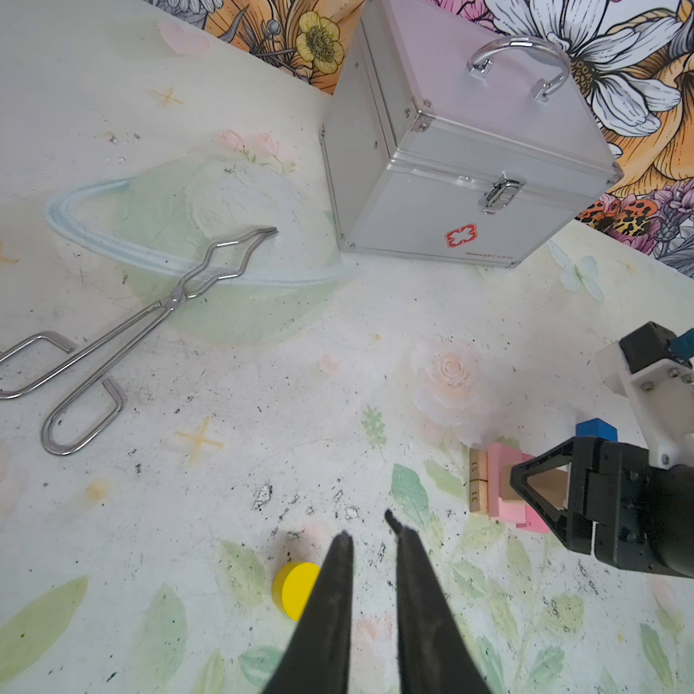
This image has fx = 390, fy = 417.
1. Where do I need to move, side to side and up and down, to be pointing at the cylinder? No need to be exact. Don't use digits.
left: five centimetres / down: fifteen centimetres
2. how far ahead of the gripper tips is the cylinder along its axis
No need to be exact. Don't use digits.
nine centimetres
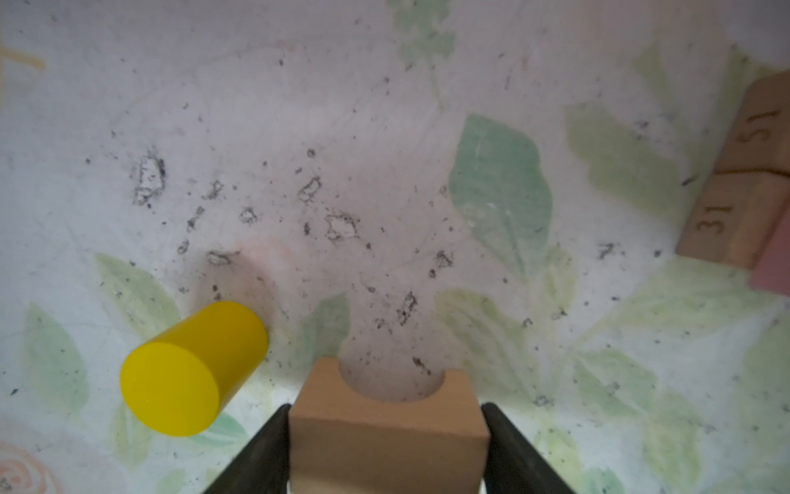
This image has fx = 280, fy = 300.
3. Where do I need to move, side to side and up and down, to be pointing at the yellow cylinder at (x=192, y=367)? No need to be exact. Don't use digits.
left: five centimetres / up: three centimetres
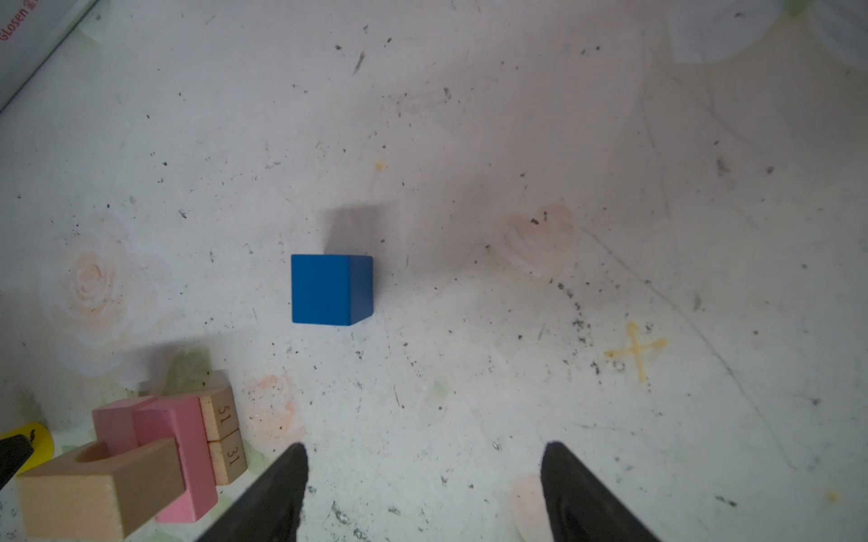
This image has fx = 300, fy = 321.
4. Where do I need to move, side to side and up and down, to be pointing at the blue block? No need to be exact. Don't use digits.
left: four centimetres / up: two centimetres
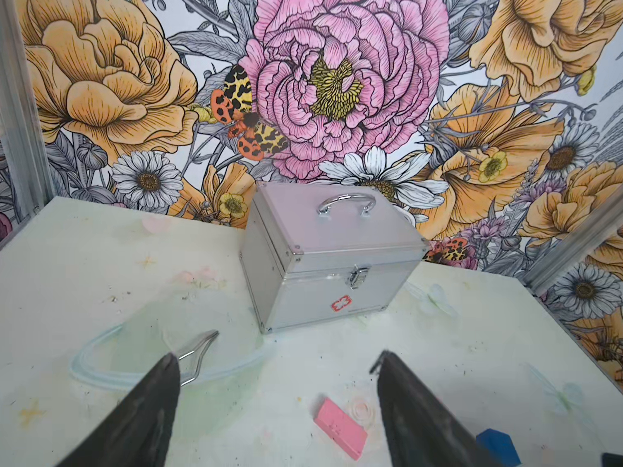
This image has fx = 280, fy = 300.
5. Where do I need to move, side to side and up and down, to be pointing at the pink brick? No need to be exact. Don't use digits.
right: seven centimetres / down: twenty-nine centimetres
